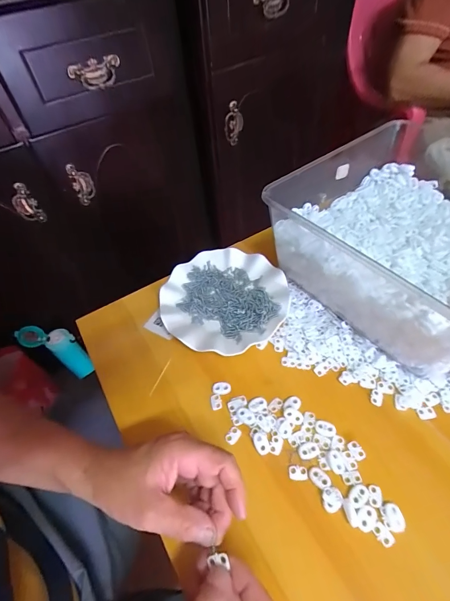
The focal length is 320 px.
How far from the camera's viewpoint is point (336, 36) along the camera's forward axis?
2.400 ft

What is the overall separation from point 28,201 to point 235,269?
1.433ft

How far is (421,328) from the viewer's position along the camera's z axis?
1.053ft

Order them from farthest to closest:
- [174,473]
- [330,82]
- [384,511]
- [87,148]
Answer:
1. [330,82]
2. [87,148]
3. [384,511]
4. [174,473]

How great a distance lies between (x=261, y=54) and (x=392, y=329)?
0.657m

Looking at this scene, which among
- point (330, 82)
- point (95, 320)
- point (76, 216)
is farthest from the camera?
point (330, 82)

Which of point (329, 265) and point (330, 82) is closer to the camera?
point (329, 265)

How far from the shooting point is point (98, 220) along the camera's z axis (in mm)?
749

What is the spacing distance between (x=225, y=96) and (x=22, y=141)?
45.8 cm

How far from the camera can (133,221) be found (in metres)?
0.774

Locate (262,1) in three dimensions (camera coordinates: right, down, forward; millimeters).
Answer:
(68, -546, 582)

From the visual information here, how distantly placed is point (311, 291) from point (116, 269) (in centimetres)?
62.4

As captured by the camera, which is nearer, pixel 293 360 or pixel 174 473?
pixel 174 473

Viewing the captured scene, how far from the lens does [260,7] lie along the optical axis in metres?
0.594

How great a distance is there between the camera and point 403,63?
77.4cm

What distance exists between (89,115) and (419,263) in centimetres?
61.3

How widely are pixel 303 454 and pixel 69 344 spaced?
68.7cm

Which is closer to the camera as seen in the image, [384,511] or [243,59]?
[384,511]

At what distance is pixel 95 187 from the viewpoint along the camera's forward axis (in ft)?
2.178

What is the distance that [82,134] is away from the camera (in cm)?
60.9

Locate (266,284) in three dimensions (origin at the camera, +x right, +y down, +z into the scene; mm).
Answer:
(62, -24, 478)

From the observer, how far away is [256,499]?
323mm

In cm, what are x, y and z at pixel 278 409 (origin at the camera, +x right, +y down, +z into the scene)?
(6.3, 12.7, 37.2)
